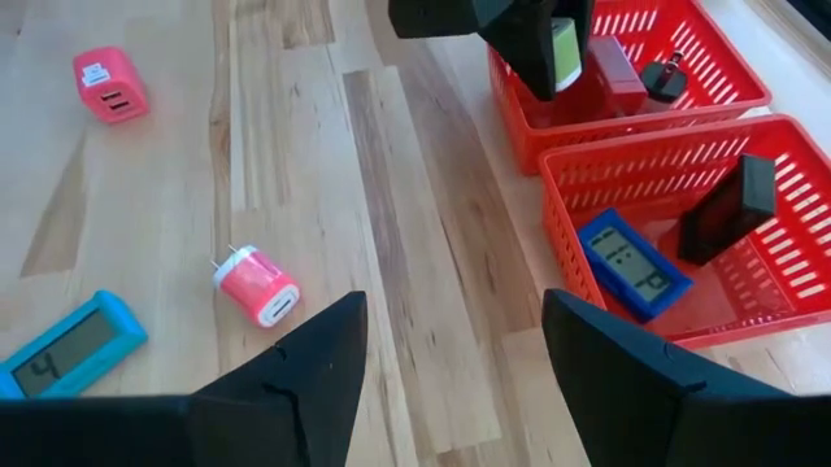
### What is the fingertip distance to the small clock seen at [631, 265]? (in centimeters) A rough figure will do. Digits only.
17

### How far do I shift left or right to line up with the dark block seen at [727, 206]? (in centimeters) A rough figure will do. Digits only. Use signs: + is left.
-15

### Along the approach axis only, how far from the fingertips to the dark block seen at [727, 206]? (in centimeters) A rough figure will do. Digits only.
11

